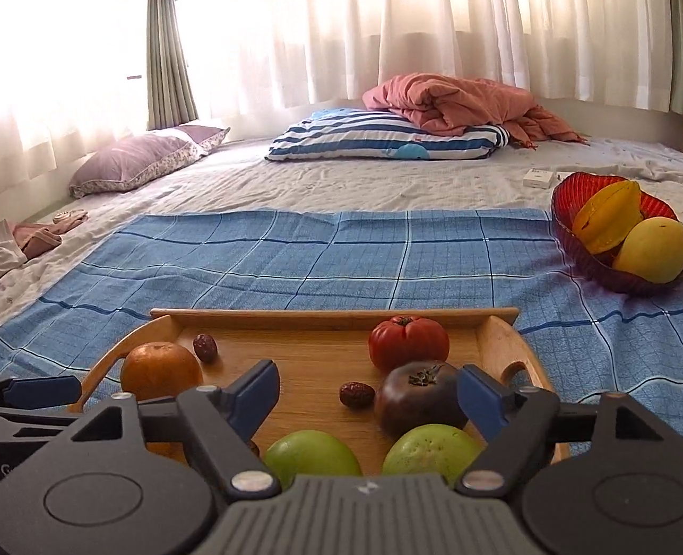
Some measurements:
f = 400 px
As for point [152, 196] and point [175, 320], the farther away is point [152, 196].
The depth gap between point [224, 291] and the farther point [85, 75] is 69.9 centimeters.
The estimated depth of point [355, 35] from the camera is 141.1 centimeters.
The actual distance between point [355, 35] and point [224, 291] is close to 139.2 centimeters.
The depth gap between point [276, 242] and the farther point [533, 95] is 75.0 centimeters.
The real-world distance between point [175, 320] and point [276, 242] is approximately 22.9 centimeters.
